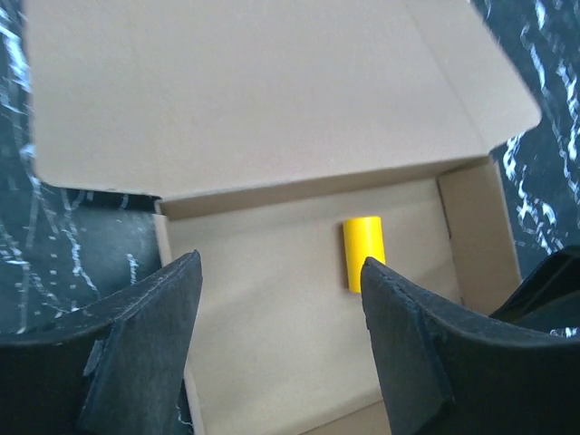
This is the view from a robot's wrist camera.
### Could you estimate how far the box floor seen at x=262, y=272 is from the camera in centimeters?
27.0

